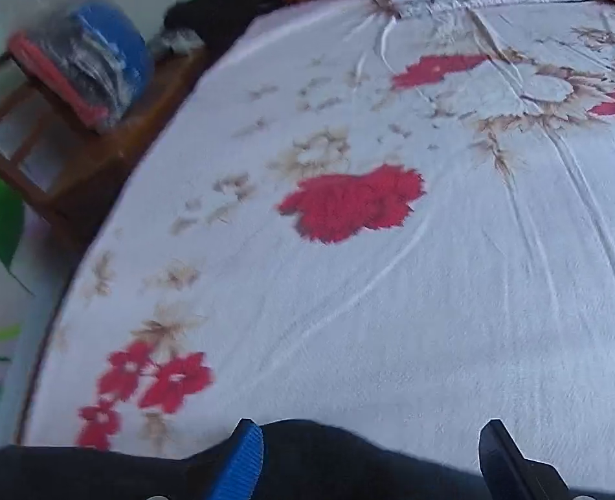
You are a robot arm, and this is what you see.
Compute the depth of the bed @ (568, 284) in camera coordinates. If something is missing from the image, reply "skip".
7.5 in
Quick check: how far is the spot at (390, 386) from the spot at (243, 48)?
33.4 in
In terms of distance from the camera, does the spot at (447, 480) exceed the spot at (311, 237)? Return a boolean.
false
